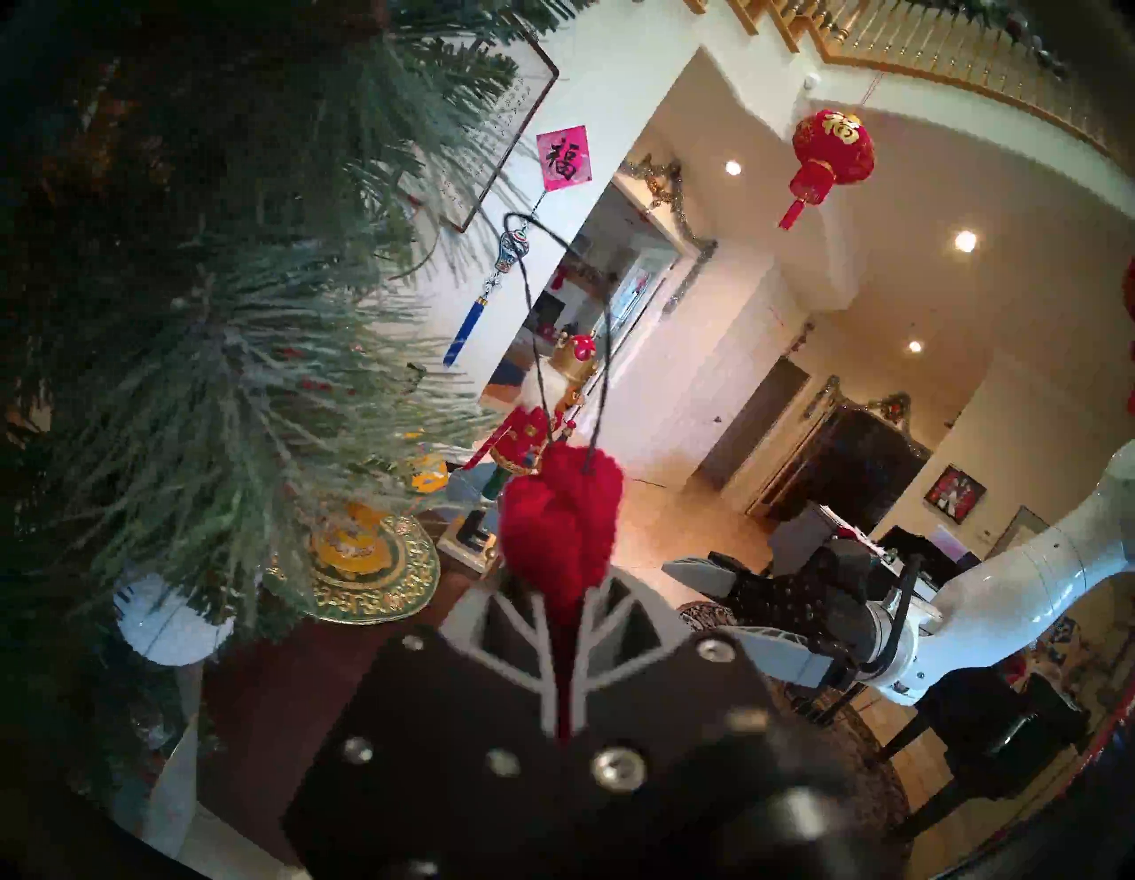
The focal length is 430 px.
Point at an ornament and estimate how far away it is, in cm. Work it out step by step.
Location: (559, 517)
Opposite edges: (542, 594), (574, 447)
Size in pixels = √((574 - 542)² + (594 - 447)²) = 150 px
Actual size ≈ 3.7 cm
Depth = focal length × actual size / size in pixels = 430 × 3.7 / 150 = 10.6 cm
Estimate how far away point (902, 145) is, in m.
1.740
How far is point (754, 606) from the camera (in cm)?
35.5
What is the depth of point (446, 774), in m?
0.050
